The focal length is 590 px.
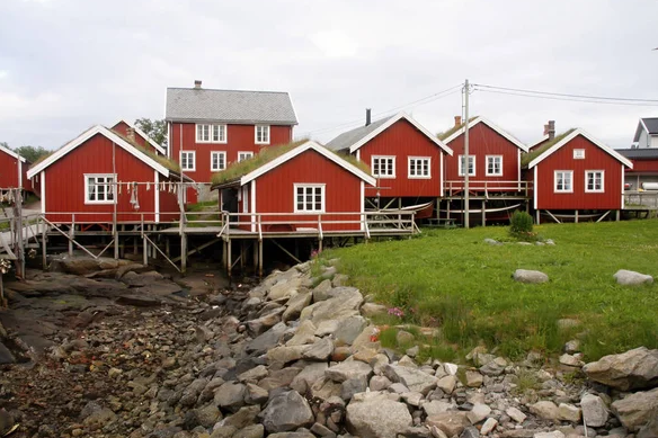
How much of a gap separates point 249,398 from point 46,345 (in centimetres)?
751

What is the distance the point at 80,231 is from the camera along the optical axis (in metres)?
25.2

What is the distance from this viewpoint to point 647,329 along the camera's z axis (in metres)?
8.71

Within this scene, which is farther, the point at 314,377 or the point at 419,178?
the point at 419,178

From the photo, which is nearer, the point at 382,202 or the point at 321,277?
the point at 321,277

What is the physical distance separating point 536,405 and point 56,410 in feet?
27.7

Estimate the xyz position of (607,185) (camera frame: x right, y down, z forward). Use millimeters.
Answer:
(15071, -1827, 31853)

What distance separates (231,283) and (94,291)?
5.03m

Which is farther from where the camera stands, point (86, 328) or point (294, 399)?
point (86, 328)

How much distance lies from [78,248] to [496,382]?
2128cm

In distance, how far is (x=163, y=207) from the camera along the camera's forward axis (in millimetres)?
27189

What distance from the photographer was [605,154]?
32.0 m

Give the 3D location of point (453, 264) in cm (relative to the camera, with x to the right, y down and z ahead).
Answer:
(321, 116, 1520)

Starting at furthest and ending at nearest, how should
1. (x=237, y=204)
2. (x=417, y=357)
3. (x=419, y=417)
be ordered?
(x=237, y=204) → (x=417, y=357) → (x=419, y=417)

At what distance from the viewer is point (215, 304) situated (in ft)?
64.1

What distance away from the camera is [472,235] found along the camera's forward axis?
2340 centimetres

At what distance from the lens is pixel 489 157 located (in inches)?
1292

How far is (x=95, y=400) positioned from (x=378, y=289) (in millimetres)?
6290

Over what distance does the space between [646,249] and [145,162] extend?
1963 cm

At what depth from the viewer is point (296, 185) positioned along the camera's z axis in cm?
2424

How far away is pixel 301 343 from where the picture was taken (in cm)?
1159

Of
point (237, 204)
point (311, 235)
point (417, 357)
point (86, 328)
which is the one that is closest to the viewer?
point (417, 357)

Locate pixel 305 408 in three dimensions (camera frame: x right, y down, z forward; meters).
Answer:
(-0.34, 2.81, 8.73)
